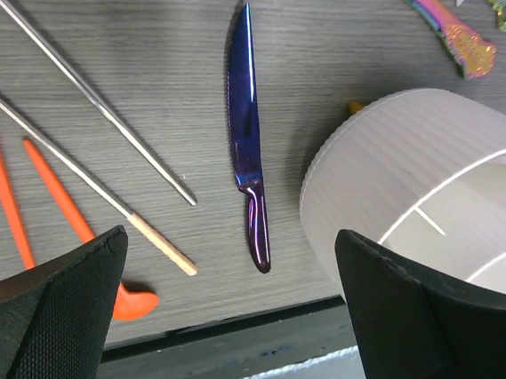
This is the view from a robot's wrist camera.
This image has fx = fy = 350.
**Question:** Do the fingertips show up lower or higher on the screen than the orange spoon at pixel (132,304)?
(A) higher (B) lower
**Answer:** (A) higher

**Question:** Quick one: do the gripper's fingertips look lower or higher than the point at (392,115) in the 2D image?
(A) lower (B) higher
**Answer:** (A) lower

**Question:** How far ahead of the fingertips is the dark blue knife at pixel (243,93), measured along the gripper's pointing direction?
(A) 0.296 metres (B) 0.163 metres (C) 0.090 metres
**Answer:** (C) 0.090 metres

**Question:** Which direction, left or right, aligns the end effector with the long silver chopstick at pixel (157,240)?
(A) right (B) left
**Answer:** (B) left

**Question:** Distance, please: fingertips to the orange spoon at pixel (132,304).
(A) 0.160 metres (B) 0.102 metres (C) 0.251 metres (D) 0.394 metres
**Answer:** (A) 0.160 metres

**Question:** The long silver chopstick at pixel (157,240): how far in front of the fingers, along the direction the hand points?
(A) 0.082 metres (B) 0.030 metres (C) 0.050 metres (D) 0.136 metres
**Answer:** (C) 0.050 metres

